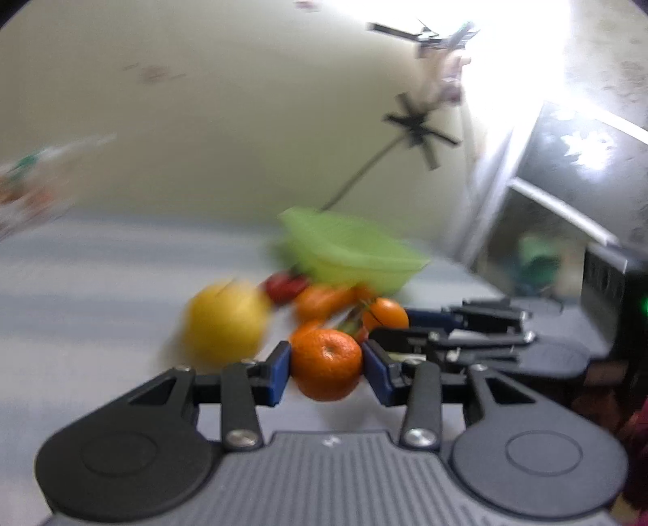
<question>Taking the yellow round fruit located at x=225, y=324 as the reference, how far behind it is point x=193, y=75 in depth? In millimeters, please. A rough figure will do. Reply in plain English.</question>
<answer>That's about 119 mm.</answer>
<question>Which is farther out, the pale striped tablecloth located at x=101, y=291 or point x=303, y=189? Reply in plain English.</question>
<answer>It would be point x=303, y=189.</answer>
<question>Give me the depth of point x=291, y=370. In millimeters, please. A rough figure will do. Reply in plain English.</question>
<answer>Close to 131 mm.</answer>
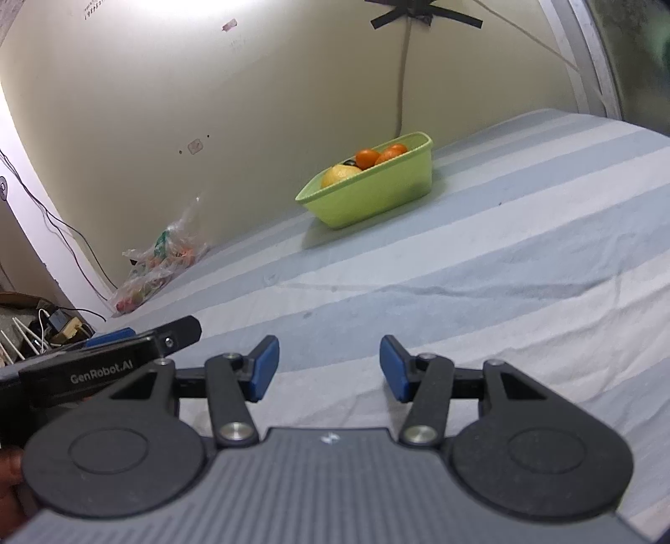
<question>Taking point x=522, y=256 as the reference, how far behind it is point x=185, y=158 in depth? In millimeters, please. A rough figure will do. Reply in plain English.</question>
<answer>That's about 416 mm.</answer>
<question>Which is farther out, the tub located at x=373, y=197 or point x=196, y=384? Reply in plain English.</question>
<answer>It would be the tub located at x=373, y=197.</answer>
<question>Give me the depth of point x=591, y=342. In millimeters, please. A rough figure will do. Reply in plain English.</question>
<answer>Close to 106 mm.</answer>
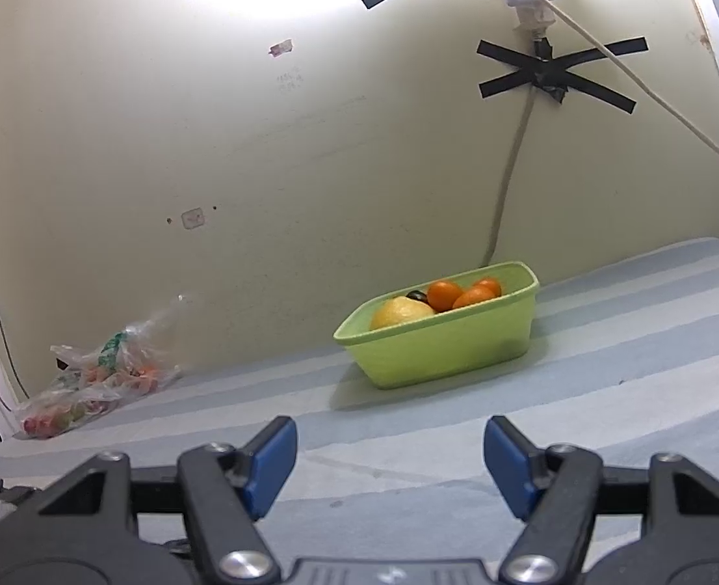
<question>Taking the bed located at x=692, y=363 as the reference, how far behind it is point x=420, y=88 in depth? In millimeters, please. A rough figure will do. Reply in plain English.</question>
<answer>That's about 312 mm.</answer>
<question>Which is farther out, point x=461, y=331 or the yellowish wall located at x=270, y=122? Reply in plain English.</question>
<answer>It would be the yellowish wall located at x=270, y=122.</answer>
<question>Give me the depth of point x=517, y=136. In millimeters, please. A rough figure will do. Reply in plain English.</question>
<answer>Close to 557 mm.</answer>
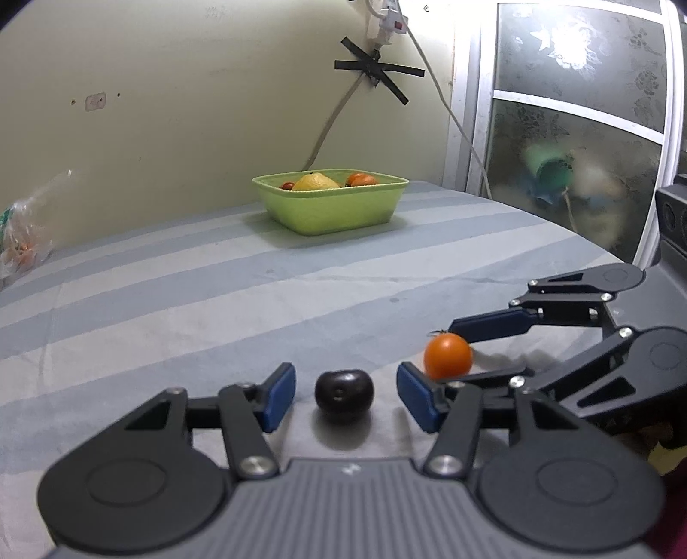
<question>Which is farther out, the yellow lemon located at x=316, y=181 or point x=458, y=352? Reply in plain English.</question>
<answer>It would be the yellow lemon located at x=316, y=181.</answer>
<question>Give me the depth of the green tub located at x=335, y=211. In millimeters, please. A rough figure will do. Reply in plain English.</question>
<answer>Close to 355 mm.</answer>
